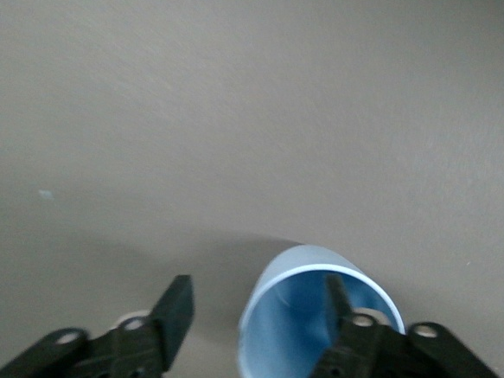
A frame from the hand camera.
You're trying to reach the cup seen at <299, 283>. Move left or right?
right

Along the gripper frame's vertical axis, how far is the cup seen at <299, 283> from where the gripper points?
down by 2.6 cm

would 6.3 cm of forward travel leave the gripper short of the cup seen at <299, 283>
yes

